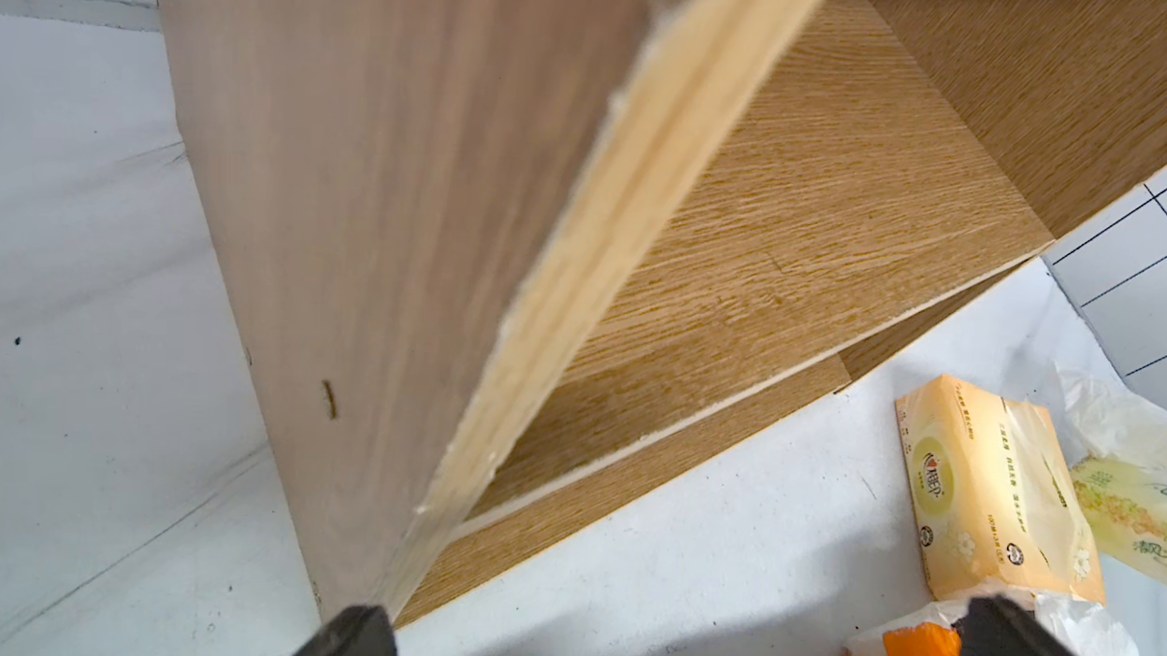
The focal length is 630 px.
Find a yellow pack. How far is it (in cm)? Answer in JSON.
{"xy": [1001, 526], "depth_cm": 34.9}
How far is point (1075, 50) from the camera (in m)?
0.27
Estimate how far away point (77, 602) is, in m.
0.21
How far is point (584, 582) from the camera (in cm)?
29.0
